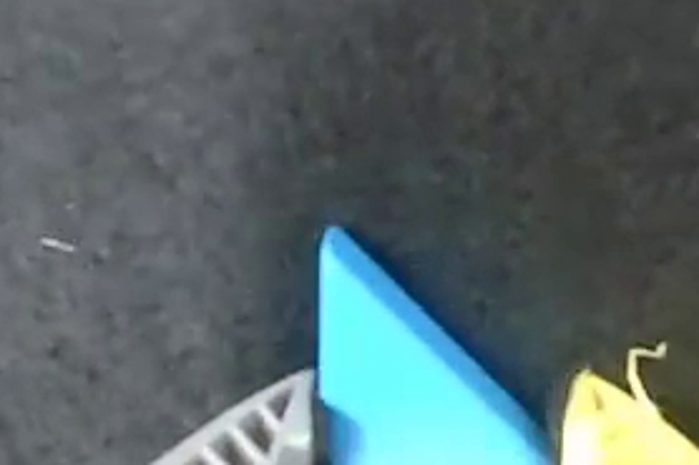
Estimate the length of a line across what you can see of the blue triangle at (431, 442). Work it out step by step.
Real size ≈ 2.0 cm
Opposite edges: (328, 442), (541, 442)
Apparent size = 541 − 328 = 213 px
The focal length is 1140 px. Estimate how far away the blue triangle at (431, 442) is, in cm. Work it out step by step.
Distance from the camera = focal length × real size / apparent size = 1140 × 2.0 / 213 = 10.7 cm
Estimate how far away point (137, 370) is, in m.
0.112
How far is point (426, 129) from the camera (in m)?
0.102
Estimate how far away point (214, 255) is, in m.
0.107
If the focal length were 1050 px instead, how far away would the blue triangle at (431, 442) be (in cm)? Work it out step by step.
Distance from the camera = focal length × real size / apparent size = 1050 × 2.0 / 213 = 9.9 cm
